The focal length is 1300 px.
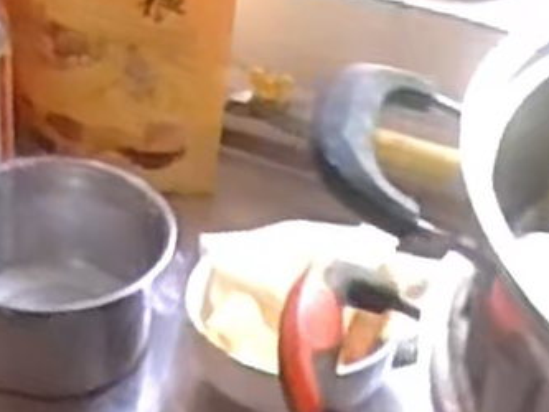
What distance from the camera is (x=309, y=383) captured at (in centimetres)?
44.0

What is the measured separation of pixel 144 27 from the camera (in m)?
0.919

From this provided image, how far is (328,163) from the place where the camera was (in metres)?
0.413

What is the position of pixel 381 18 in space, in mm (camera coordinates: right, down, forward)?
(99, -173, 1207)

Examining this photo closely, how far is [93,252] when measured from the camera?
84.7cm

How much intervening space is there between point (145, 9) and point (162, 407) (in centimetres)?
27.8

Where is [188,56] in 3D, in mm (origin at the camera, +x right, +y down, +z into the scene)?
(-61, -107, 929)

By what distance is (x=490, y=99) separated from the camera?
0.451m

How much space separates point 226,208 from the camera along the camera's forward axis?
1040 millimetres

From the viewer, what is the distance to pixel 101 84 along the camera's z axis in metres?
0.938

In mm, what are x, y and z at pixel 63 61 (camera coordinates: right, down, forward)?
(-153, -105, 933)

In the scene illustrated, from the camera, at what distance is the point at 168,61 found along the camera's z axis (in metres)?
0.930

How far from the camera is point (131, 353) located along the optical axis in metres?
0.826

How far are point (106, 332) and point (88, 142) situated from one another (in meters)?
0.185

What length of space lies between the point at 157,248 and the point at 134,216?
0.085ft
